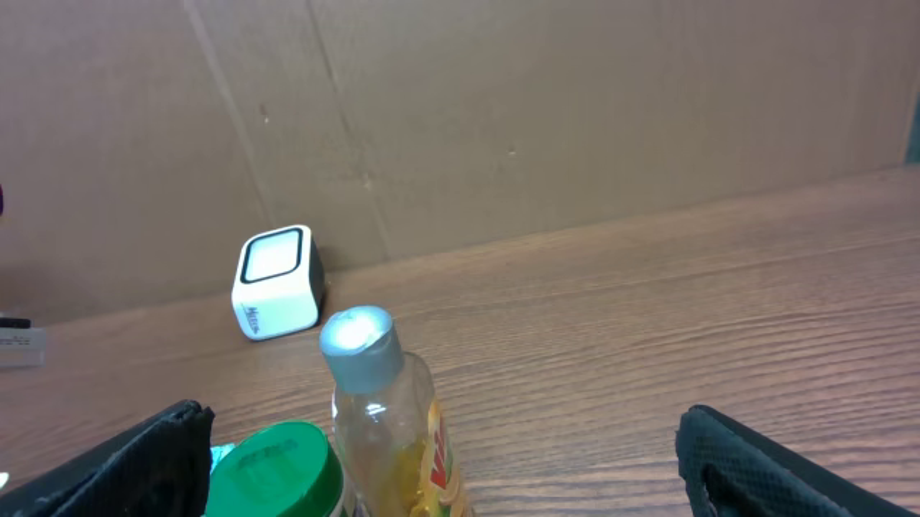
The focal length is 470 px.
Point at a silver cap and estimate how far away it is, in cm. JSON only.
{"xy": [360, 342], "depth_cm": 18.3}
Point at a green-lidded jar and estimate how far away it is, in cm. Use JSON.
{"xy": [279, 476], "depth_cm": 23.4}
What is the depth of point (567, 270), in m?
0.523
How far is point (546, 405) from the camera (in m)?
0.349
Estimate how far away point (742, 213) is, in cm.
55.2
